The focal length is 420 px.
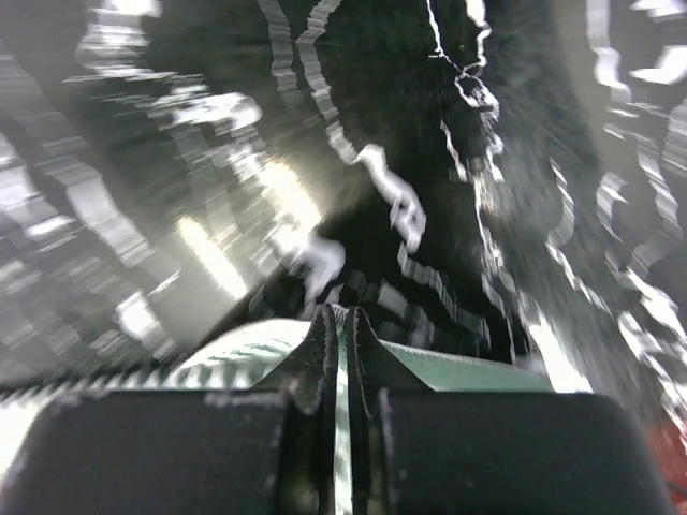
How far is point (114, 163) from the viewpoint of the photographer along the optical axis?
0.197 meters

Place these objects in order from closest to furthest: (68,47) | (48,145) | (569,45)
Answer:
(569,45)
(68,47)
(48,145)

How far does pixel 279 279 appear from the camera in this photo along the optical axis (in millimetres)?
220

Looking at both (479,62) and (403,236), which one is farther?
(403,236)

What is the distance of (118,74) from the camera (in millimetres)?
174

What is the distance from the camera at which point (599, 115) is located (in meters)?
0.156

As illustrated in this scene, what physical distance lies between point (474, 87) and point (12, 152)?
8.50 inches

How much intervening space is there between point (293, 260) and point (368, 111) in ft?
0.270

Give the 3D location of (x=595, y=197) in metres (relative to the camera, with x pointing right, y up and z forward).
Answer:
(0.102, 0.027, 0.173)

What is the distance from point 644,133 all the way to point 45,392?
38.9 cm

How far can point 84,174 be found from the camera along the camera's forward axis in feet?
0.665

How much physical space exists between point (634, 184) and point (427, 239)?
86 mm

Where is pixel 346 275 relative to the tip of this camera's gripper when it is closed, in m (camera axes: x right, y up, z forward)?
(0.001, 0.013, 0.063)

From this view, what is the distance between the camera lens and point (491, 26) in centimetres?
14.6

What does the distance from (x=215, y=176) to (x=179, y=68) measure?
4.7cm

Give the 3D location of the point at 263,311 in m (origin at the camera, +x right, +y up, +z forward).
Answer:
(-0.047, -0.028, 0.234)

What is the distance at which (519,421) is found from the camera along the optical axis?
0.107ft

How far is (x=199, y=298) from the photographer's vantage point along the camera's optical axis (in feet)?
0.774

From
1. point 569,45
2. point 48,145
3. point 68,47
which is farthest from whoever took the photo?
point 48,145

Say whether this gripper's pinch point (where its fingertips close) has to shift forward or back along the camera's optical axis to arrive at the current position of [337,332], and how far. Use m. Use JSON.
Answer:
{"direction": "back", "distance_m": 0.032}

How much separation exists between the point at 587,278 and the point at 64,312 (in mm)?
295

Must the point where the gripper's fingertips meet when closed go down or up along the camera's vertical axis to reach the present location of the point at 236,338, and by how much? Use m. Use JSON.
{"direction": "down", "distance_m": 0.025}

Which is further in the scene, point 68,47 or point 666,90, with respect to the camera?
point 68,47

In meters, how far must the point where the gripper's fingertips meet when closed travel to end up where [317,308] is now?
0.078

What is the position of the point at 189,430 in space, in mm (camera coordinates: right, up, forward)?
(-12, -13, 32)

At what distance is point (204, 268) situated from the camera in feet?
0.733

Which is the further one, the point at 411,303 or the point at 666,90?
the point at 411,303
